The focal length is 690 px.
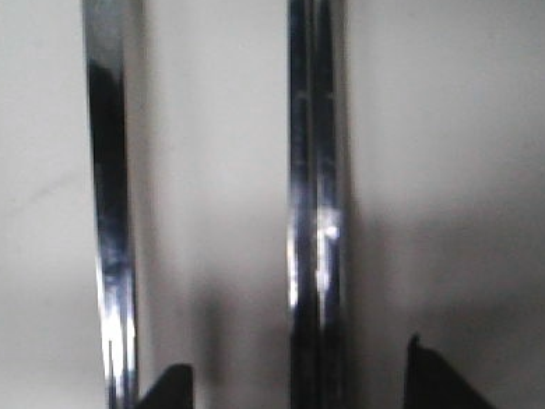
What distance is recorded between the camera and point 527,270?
0.116m

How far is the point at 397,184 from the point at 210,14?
4.4cm

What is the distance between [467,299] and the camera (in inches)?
4.66

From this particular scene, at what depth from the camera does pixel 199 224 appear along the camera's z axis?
0.416ft

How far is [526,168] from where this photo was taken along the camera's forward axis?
11.4 centimetres

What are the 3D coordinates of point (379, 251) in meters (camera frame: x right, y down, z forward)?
(0.019, 0.008, 0.121)

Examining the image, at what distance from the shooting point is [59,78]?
0.423 ft

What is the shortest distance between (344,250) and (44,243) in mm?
58

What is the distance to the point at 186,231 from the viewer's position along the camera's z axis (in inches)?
5.03

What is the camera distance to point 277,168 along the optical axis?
123 mm

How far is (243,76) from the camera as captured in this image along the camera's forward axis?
122mm

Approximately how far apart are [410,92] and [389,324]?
0.134 feet

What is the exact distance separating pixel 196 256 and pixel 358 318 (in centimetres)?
3.2

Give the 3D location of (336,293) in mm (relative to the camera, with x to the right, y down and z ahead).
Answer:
(11, 16, 121)

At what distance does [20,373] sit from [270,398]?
0.051m

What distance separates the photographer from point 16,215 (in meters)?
0.134

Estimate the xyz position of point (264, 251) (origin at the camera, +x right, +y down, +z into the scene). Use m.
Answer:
(-0.001, 0.009, 0.125)

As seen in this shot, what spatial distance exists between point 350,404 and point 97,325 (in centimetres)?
5.1
